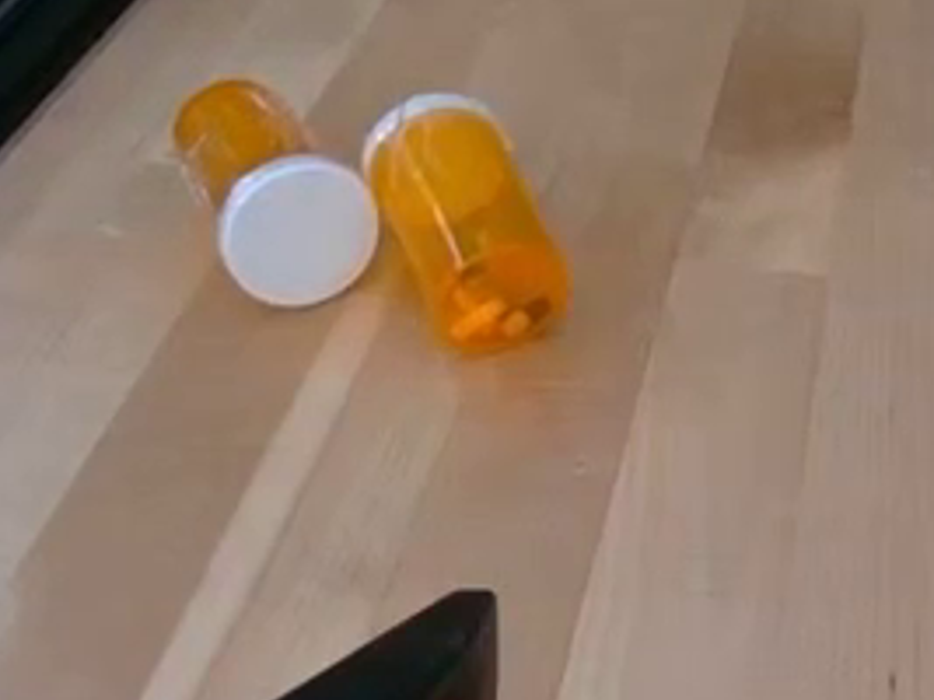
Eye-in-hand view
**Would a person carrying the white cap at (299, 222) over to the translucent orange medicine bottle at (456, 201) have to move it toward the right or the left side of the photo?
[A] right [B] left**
[A]

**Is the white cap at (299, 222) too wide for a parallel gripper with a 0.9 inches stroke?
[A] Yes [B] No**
[A]

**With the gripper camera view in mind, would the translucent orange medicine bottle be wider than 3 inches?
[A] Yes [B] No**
[B]

